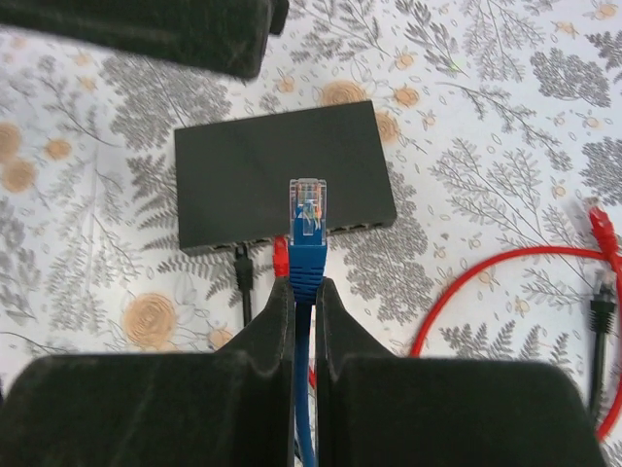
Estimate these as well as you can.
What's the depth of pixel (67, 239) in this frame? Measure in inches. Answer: 12.0
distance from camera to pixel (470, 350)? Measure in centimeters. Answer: 27.1
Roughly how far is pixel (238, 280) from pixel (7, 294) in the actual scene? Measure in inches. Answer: 7.3
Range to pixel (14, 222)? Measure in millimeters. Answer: 310
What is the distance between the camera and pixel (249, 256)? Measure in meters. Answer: 0.295
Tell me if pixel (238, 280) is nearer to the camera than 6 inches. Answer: No.
